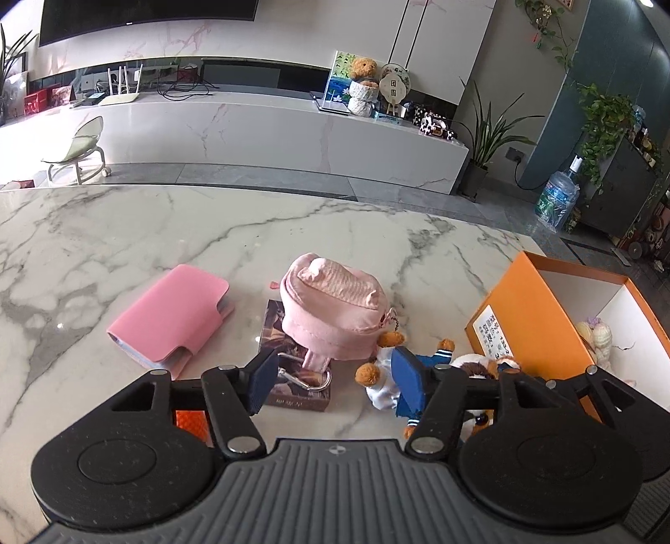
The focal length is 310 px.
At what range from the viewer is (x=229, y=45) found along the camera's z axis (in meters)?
1.112

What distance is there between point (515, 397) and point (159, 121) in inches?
58.97

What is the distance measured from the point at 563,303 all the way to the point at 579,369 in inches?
7.38

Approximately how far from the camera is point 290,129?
1260mm

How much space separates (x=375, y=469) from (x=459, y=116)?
1955mm

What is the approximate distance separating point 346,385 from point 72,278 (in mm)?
297

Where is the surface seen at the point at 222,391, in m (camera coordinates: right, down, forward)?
(-0.033, 0.033, 0.082)

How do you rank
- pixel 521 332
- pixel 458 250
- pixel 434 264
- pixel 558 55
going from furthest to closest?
pixel 558 55 → pixel 458 250 → pixel 434 264 → pixel 521 332

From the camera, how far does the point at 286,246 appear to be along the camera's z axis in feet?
1.168

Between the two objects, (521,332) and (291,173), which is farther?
(291,173)

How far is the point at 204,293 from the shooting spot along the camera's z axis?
249mm

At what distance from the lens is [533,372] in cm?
21.9

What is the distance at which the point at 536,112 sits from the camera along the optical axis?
62.03 inches

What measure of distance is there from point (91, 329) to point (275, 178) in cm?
120.1

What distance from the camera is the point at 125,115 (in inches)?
39.73

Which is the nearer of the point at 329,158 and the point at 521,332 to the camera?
the point at 521,332

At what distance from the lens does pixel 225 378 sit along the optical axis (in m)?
0.092

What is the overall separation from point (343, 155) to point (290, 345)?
132.6 cm

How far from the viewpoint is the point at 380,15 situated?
1.109m

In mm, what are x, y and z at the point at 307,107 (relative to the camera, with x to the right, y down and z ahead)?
(-130, -776, 1260)

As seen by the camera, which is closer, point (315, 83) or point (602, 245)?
point (315, 83)

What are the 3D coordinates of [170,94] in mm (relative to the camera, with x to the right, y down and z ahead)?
(-781, -868, 1124)

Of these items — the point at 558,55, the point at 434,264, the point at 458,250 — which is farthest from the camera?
the point at 558,55
